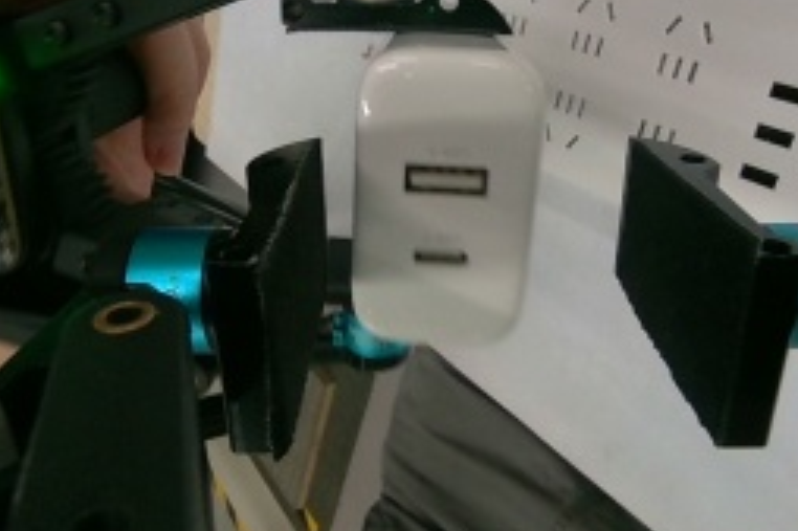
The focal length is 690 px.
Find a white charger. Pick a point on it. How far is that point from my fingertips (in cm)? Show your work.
Where the fingertips would meet: at (461, 234), depth ≈ 11.2 cm
White charger: at (450, 105), depth ≈ 12.5 cm
Ahead = object depth − fingertip depth = 12.5 − 11.2 = 1.3 cm
Right of the fingertips ≈ -0.1 cm
Down from the fingertips ≈ -2.3 cm
Straight-line distance = √(ahead² + right² + down²) = √(1.3² + (-0.1)² + (-2.3)²) = 2.6 cm
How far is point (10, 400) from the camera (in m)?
0.068
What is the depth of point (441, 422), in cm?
39.8
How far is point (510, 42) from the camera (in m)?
0.306
